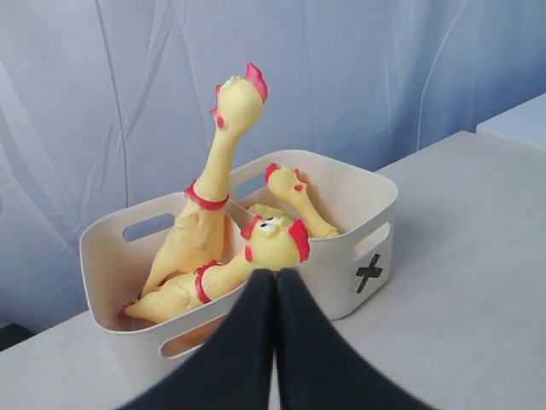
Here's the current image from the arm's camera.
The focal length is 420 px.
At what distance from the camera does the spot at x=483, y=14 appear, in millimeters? 1056
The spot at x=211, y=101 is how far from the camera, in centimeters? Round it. 76
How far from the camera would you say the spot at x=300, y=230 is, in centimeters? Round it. 36
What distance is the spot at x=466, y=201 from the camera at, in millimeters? 764
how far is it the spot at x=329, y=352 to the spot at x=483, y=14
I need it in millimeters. 1197
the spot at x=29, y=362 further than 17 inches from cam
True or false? true
